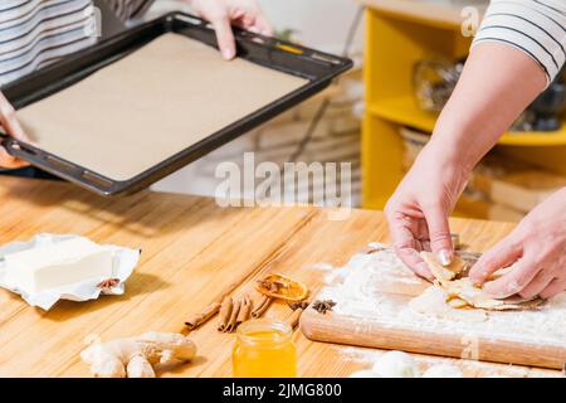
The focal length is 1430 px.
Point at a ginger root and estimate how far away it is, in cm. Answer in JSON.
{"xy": [137, 354], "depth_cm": 142.6}
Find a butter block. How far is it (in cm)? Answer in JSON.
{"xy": [58, 265], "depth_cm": 154.9}
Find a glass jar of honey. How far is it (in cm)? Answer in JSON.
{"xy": [264, 350], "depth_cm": 137.5}
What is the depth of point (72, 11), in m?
1.999
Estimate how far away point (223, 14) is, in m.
2.024
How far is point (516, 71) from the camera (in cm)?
163.4
